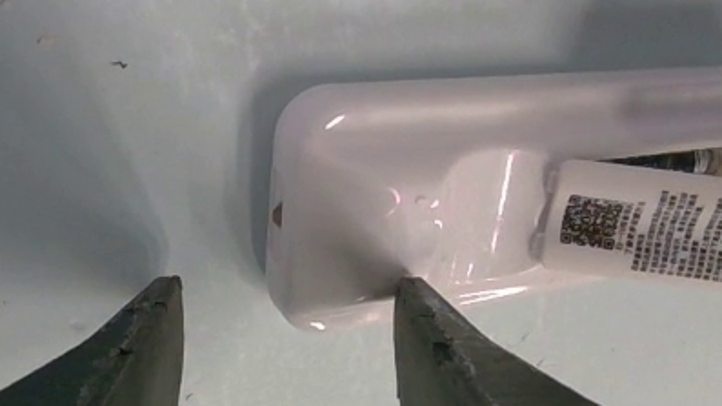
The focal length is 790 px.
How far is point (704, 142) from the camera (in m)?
0.170
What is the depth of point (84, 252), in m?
0.144
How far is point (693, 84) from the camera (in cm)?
16.9
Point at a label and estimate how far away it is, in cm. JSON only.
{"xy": [659, 224], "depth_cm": 15.3}
